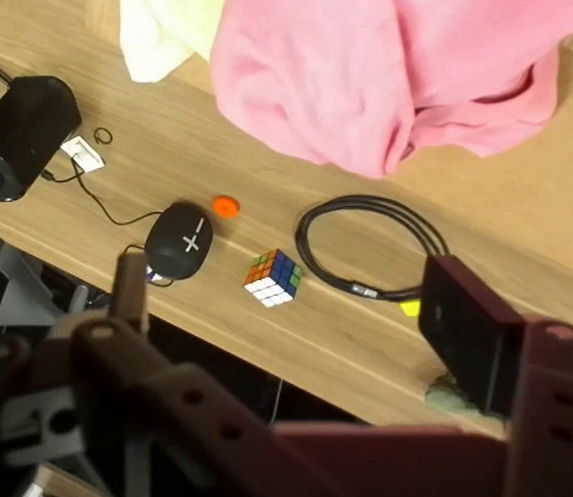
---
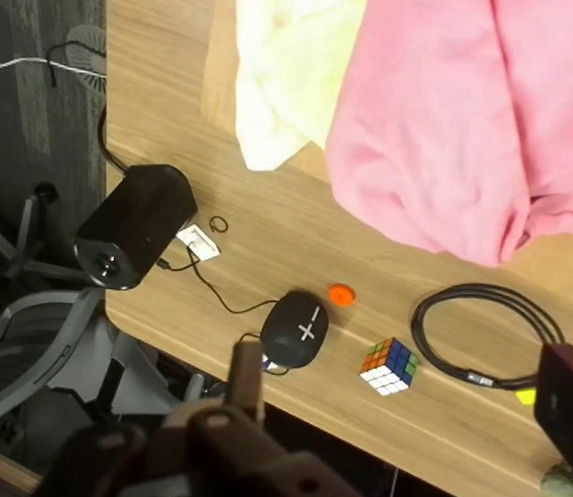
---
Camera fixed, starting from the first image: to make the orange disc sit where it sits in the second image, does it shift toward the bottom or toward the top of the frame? toward the bottom
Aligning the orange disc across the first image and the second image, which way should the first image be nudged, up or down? down
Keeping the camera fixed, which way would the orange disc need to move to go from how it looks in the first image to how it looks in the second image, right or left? right
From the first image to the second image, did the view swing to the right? no
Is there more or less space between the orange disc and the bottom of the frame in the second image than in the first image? less
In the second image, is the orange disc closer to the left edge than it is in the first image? no
